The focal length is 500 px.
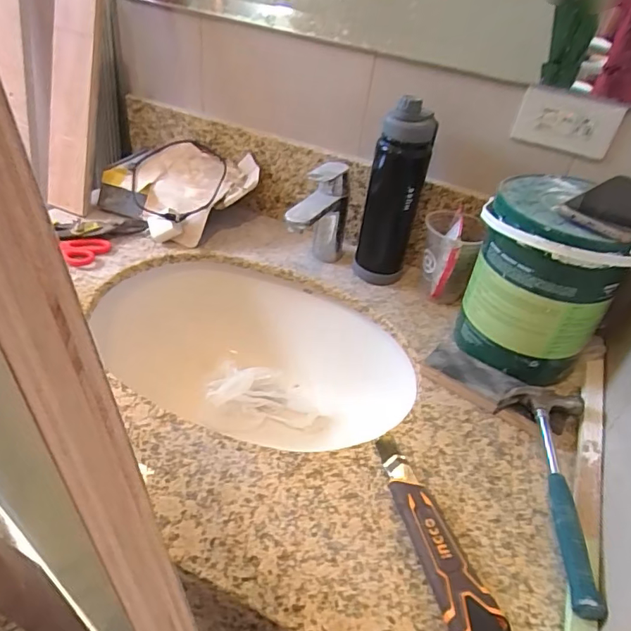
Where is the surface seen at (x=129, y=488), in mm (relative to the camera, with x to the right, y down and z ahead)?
(-54, 51, 145)

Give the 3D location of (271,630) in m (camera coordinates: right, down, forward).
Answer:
(-0.037, 0.264, 0.415)

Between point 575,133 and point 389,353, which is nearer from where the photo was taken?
point 575,133

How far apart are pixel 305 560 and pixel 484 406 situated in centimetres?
28.7

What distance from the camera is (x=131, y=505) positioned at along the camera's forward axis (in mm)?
147

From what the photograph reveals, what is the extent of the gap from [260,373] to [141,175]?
396mm

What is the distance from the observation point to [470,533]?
0.475 meters

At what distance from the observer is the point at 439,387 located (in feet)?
2.036

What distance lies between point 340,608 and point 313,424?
1.250 ft

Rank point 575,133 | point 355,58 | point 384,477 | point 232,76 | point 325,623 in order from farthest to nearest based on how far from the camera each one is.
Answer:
point 232,76 > point 355,58 > point 575,133 > point 384,477 > point 325,623

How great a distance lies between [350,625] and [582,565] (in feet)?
0.673

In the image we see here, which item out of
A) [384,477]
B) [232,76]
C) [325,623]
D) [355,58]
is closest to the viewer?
[325,623]

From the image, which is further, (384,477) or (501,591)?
(384,477)

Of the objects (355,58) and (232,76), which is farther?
(232,76)

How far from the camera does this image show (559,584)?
447mm

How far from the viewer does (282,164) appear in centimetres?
84.4

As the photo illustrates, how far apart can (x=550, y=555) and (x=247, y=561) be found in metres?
0.283

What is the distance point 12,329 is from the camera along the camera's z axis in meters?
0.107

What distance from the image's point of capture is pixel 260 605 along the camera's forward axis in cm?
40.6

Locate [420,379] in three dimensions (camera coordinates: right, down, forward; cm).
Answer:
(13.3, 8.1, 62.6)

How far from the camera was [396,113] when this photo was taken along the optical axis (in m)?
0.646

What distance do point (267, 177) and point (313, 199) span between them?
6.70 inches

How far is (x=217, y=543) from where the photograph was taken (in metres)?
0.440
